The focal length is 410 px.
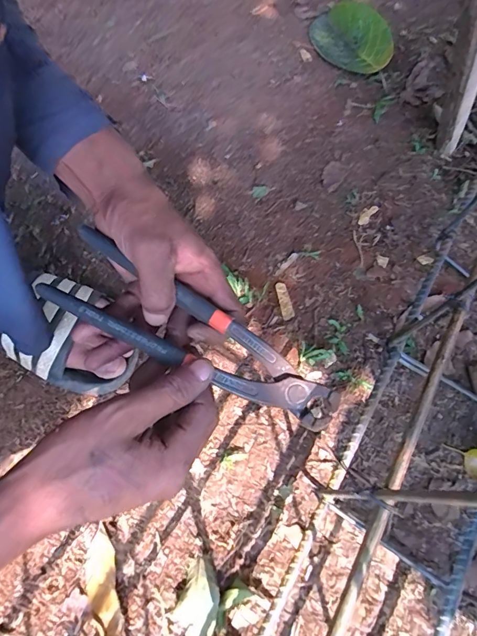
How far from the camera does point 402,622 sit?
393mm

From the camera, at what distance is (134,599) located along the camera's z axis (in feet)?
1.313

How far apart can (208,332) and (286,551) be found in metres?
0.270

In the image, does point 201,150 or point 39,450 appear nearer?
point 39,450

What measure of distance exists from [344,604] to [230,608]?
209 mm

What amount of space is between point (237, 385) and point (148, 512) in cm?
24.7

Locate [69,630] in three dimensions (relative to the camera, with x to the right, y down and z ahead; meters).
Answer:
(-0.159, 0.296, 0.391)

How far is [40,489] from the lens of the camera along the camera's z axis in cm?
21.5

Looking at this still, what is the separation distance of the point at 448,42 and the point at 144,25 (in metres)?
0.570

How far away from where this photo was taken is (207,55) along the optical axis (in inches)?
29.27

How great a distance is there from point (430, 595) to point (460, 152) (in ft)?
1.952

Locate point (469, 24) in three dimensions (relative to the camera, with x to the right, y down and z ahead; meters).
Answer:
(0.243, -0.309, 0.435)

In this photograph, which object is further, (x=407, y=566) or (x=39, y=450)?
(x=407, y=566)

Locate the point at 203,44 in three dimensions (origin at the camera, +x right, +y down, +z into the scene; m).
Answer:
(-0.065, -0.502, 0.758)

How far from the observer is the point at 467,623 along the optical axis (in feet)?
1.288

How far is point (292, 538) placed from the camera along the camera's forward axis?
16.61 inches

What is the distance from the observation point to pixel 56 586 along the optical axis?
0.404 m

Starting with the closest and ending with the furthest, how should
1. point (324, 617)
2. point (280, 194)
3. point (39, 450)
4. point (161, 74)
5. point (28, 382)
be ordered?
point (39, 450)
point (324, 617)
point (28, 382)
point (280, 194)
point (161, 74)

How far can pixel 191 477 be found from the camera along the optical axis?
445 millimetres

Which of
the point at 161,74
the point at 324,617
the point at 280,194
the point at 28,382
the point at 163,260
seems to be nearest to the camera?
the point at 163,260

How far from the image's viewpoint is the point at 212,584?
39.5 cm

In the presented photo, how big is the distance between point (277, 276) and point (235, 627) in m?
0.387

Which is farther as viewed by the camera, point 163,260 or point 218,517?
point 218,517
